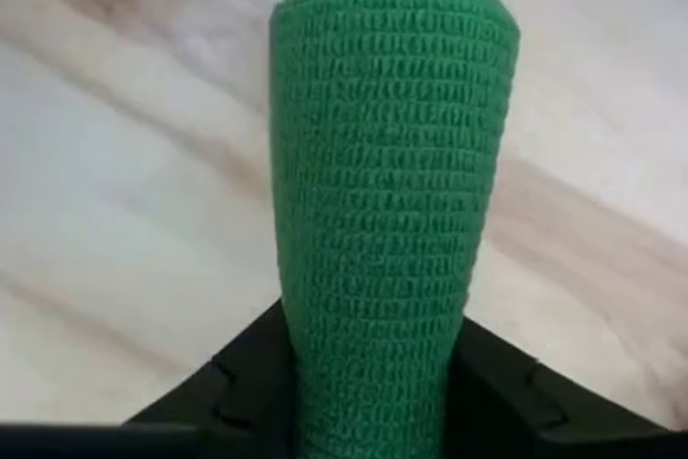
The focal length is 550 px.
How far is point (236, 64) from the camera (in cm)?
15.7
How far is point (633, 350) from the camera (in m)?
0.176
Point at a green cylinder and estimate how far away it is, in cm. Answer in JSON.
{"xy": [392, 169], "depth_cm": 6.9}
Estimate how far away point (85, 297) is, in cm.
16.8
